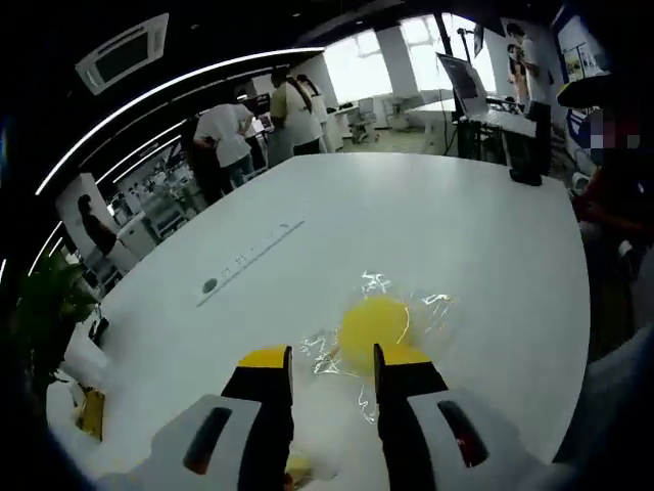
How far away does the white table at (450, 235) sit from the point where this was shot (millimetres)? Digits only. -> 316
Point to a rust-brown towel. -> No rust-brown towel visible
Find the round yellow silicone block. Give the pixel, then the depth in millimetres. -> (375, 325), 200 millimetres
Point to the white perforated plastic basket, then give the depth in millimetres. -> Not in frame
